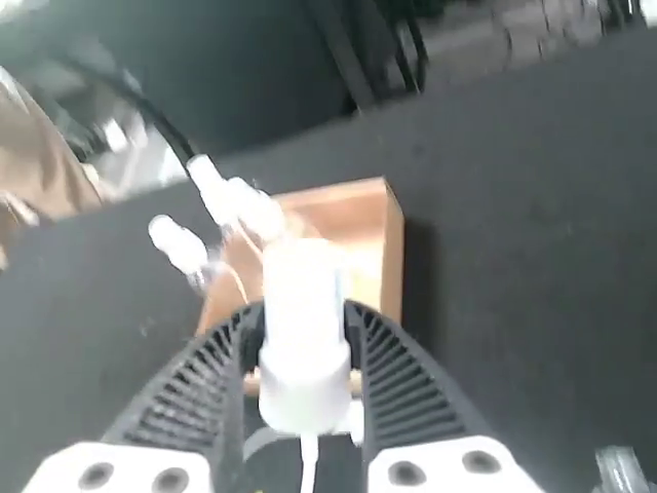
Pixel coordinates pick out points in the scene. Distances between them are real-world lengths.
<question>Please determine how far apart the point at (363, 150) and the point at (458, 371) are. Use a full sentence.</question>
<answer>A straight line from the point at (363, 150) to the point at (458, 371) would be 23.3 centimeters long.</answer>
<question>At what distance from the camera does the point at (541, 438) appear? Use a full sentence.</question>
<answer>The point at (541, 438) appears at a camera distance of 28.0 centimeters.</answer>
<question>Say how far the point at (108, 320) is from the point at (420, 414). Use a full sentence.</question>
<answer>The 3D distance between the point at (108, 320) and the point at (420, 414) comes to 49.3 centimeters.</answer>
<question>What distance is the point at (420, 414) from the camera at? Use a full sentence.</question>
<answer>The estimated depth of the point at (420, 414) from the camera is 8.9 centimeters.</answer>
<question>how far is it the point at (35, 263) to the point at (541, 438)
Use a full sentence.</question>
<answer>In the real scene, the point at (35, 263) and the point at (541, 438) are separated by 63.3 centimeters, point to point.</answer>
